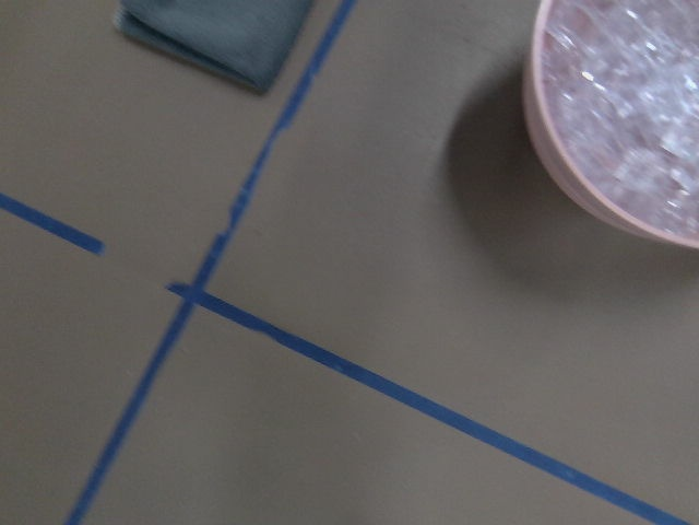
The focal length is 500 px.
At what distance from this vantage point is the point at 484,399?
0.336 m

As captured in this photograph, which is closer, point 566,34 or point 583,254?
point 566,34

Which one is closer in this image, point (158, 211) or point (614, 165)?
point (614, 165)

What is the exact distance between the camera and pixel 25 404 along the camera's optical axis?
34.1cm

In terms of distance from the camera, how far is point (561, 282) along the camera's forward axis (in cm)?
34.1

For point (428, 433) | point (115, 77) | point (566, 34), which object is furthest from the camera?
point (115, 77)

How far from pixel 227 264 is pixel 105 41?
0.185 m

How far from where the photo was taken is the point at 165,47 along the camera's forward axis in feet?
1.164

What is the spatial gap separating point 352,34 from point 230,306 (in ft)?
0.684

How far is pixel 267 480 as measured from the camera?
1.100 feet

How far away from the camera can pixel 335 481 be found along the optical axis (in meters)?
0.334

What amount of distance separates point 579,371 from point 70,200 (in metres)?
0.366

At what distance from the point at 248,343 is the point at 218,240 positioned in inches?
2.90

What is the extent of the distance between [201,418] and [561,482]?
0.795 feet

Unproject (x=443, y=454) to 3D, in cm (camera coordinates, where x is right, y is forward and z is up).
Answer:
(6.2, 33.4, -12.8)

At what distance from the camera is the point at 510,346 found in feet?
1.111

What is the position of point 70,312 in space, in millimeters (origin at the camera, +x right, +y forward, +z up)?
(-192, 345, -35)

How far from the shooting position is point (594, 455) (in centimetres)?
33.3

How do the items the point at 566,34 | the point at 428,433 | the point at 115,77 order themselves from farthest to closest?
the point at 115,77
the point at 428,433
the point at 566,34

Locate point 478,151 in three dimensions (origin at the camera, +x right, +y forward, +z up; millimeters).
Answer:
(88, 348, 75)

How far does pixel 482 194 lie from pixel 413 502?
211mm

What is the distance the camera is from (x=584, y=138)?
0.298 metres
